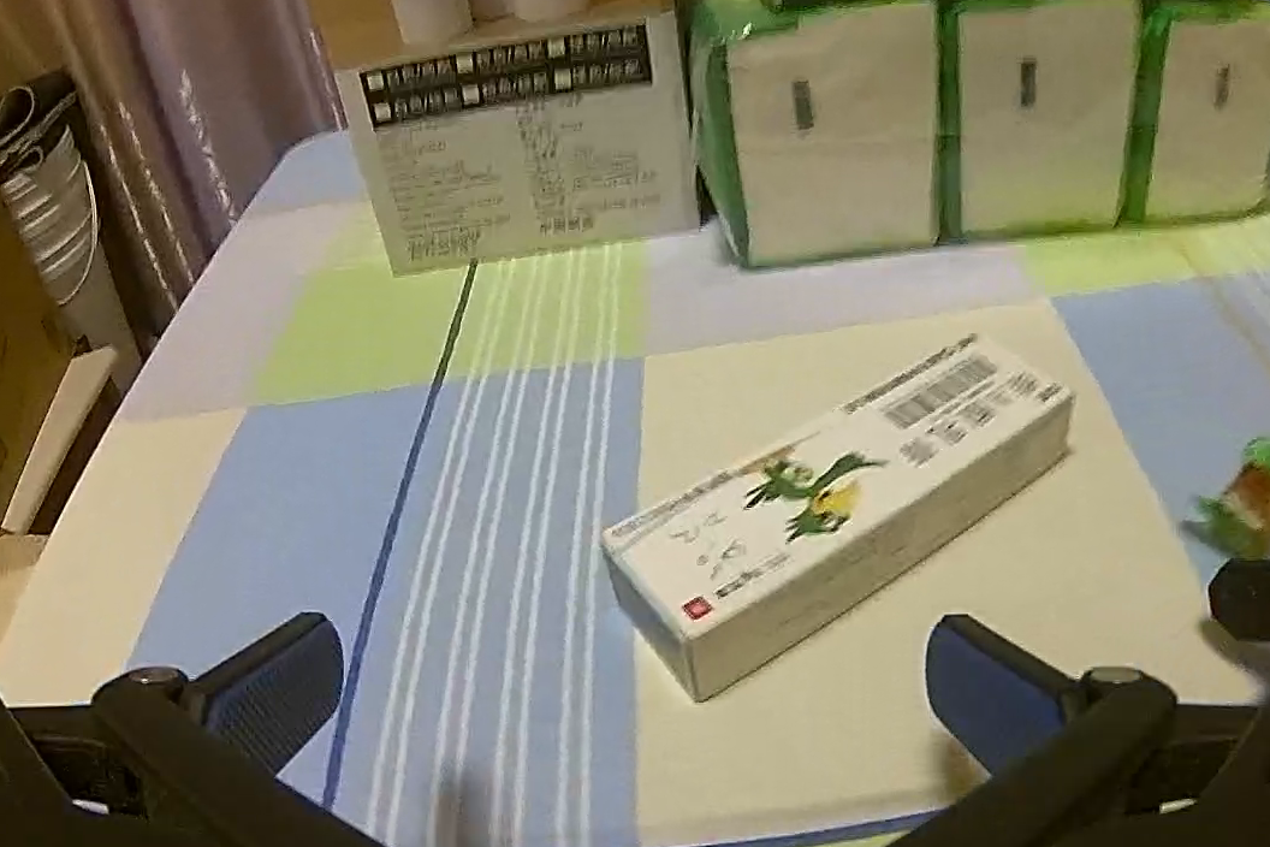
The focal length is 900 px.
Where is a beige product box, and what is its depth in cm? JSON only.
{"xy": [730, 572], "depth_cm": 19.3}
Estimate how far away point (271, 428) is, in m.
0.301
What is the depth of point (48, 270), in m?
1.058
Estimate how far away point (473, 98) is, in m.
0.322
